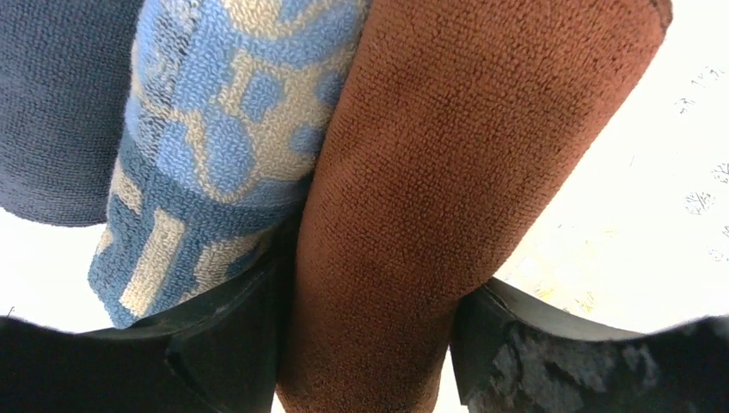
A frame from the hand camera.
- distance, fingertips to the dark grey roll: 11.3 cm.
